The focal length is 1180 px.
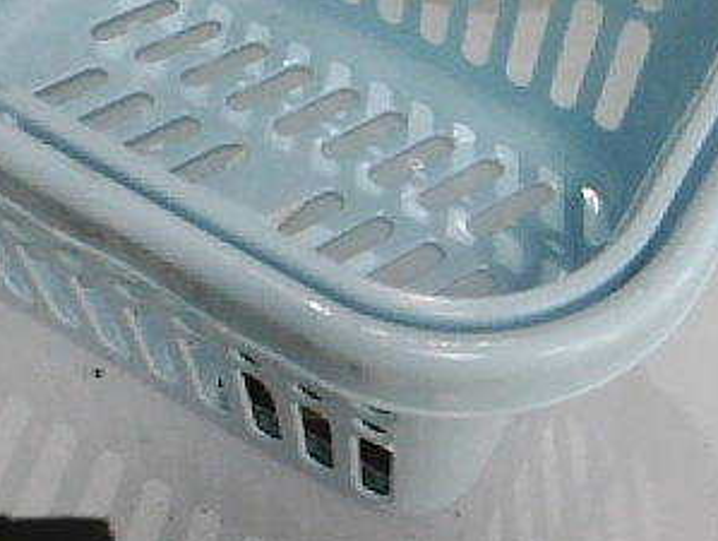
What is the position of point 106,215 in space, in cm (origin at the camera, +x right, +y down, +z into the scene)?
(-4.9, -1.1, 23.3)

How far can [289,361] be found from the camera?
238 mm

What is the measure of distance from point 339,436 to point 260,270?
11.6cm

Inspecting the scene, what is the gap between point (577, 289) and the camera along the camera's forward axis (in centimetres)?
22.1

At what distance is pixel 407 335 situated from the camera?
216 millimetres

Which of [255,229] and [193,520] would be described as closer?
[255,229]

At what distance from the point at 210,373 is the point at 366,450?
5.6cm

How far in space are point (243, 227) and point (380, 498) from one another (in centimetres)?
16.3

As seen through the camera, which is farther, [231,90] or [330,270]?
[231,90]

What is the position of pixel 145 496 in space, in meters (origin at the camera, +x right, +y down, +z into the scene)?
(-0.070, 0.074, 0.392)

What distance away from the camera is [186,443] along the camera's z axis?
401mm

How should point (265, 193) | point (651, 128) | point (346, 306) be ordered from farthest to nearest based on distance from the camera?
point (265, 193), point (651, 128), point (346, 306)

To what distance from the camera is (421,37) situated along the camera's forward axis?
0.460m

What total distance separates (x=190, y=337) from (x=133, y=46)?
0.625 feet

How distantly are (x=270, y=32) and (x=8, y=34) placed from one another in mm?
103

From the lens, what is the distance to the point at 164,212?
0.761ft

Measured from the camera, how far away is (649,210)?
232 mm

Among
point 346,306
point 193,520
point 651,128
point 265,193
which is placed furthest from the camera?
point 265,193

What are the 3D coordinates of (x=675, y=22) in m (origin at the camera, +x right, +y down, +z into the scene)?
(0.103, -0.080, 0.382)

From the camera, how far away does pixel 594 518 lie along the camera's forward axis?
0.392 metres

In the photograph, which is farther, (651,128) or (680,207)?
(651,128)

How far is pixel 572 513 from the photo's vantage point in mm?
393

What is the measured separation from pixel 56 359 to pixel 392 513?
0.425ft
